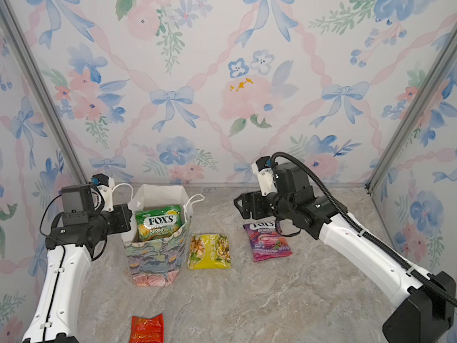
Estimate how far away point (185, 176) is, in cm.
124.0
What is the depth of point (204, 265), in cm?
97.4
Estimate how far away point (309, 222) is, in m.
0.583
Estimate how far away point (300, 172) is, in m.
0.609
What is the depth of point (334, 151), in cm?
115.1
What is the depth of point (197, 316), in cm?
89.3
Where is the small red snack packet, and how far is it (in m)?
(143, 331), 0.847 m
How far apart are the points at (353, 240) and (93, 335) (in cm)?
73.5
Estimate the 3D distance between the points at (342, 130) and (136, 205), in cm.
77.2
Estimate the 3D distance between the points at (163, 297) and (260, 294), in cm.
30.3
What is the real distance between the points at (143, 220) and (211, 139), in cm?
44.2
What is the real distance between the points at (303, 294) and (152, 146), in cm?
74.5
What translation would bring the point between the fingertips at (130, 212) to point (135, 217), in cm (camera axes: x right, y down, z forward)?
1.0, 1.3, 1.8
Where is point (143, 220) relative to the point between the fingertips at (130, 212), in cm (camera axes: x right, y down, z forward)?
2.9, 2.3, 2.4
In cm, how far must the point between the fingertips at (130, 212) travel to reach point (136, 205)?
5.6
